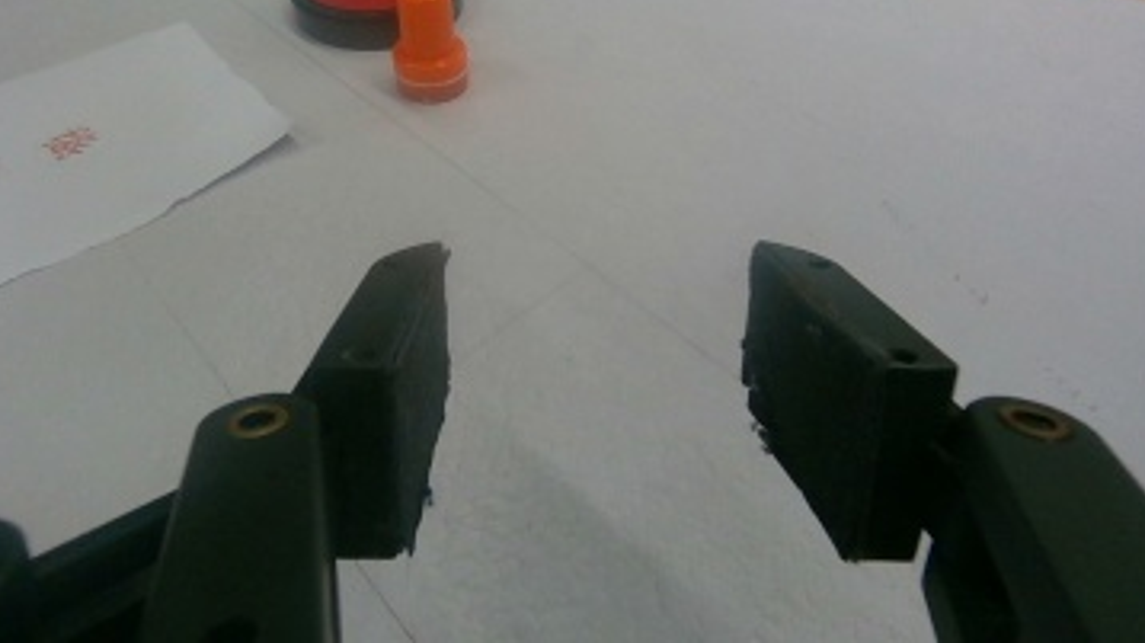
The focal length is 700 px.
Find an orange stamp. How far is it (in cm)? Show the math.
Pixel: (430, 43)
Edges: (398, 38), (462, 38)
Apparent span = 462 - 398 = 64 px
Physical span ≈ 2.2 cm
Depth = focal length · physical span / apparent span = 700 · 2.2 / 64 = 24.1 cm
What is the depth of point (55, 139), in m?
0.230
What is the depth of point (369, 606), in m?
0.133
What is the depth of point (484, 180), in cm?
21.8
